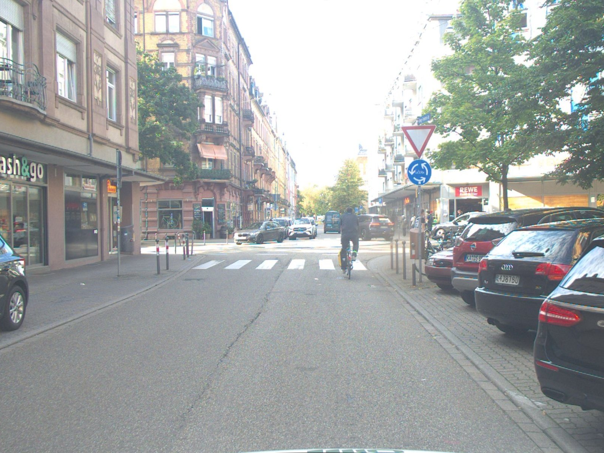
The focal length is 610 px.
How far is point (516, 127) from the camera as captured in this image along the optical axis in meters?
19.4

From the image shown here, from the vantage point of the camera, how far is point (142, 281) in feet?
51.0

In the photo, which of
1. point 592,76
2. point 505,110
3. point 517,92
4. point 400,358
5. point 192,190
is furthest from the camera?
point 192,190

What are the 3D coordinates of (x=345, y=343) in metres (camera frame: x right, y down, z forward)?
(0.55, 1.40, 7.65)

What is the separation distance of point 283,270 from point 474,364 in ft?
39.4

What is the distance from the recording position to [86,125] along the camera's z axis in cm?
2108

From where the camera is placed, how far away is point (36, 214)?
1761 centimetres

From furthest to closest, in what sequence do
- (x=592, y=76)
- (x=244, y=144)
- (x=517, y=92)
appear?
(x=244, y=144), (x=592, y=76), (x=517, y=92)

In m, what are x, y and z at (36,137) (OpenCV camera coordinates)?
(-7.44, -2.39, 17.34)

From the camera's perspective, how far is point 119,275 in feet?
54.1

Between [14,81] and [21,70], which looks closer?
[14,81]

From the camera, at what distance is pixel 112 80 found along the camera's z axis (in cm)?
2466

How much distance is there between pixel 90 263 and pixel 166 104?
22335 mm

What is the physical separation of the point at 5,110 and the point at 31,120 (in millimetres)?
1556

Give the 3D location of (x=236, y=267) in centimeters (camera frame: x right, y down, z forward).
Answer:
(-208, 124, 1964)

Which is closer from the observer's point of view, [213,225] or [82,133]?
[82,133]

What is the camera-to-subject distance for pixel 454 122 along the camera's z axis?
1977cm

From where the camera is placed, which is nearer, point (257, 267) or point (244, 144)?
point (257, 267)

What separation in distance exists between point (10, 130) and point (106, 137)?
265 inches

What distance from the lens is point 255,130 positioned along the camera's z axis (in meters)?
74.0

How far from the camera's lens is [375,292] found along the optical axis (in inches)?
517

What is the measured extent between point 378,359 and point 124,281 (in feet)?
33.2

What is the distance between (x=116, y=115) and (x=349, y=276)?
13.1 m
